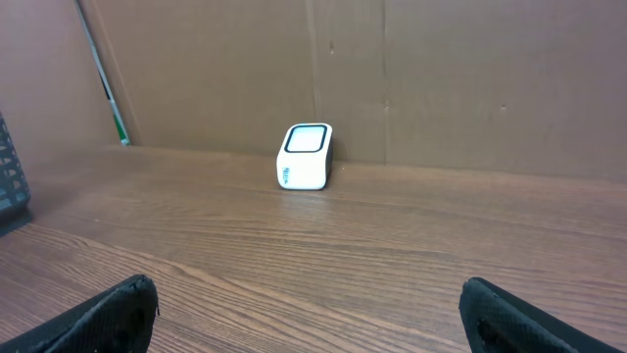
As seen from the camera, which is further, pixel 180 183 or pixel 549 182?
pixel 180 183

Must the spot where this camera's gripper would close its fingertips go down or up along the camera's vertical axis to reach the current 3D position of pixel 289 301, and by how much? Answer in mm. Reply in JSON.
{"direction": "down", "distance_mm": 100}

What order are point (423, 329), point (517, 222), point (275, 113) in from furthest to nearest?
point (275, 113), point (517, 222), point (423, 329)

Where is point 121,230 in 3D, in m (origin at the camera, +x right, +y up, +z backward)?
(-0.303, -0.090, -0.508)

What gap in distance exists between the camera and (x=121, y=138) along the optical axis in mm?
1032

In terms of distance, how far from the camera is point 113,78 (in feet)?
3.038

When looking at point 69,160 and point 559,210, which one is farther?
point 69,160

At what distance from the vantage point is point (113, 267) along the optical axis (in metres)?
0.424

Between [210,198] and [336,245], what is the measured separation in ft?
0.911

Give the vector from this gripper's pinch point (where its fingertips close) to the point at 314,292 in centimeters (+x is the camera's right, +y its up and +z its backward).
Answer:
(0.5, -9.3, -25.1)

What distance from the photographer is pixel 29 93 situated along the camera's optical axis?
0.844 m

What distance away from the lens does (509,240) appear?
1.271 ft

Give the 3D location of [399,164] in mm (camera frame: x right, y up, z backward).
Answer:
(176, 22, -632)

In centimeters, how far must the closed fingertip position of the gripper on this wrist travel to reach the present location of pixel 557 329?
5.9

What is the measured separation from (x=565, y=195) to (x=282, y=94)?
1.743 feet

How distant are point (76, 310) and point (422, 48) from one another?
0.570m

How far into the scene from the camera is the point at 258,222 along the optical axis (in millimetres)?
489

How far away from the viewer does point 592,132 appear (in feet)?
1.553

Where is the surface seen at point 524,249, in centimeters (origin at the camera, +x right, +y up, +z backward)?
(25.2, -8.7, -37.0)

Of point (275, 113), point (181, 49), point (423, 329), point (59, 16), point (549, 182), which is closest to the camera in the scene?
point (423, 329)

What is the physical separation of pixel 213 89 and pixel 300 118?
0.796 ft

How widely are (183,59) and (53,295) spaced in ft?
1.899

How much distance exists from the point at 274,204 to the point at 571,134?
48.0cm

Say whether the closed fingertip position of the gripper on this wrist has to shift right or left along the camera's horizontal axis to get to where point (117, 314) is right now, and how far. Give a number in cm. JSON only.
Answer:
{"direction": "left", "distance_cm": 4.7}

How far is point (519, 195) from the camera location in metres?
0.478

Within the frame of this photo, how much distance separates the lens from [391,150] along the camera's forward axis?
62.8cm

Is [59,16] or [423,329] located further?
[59,16]
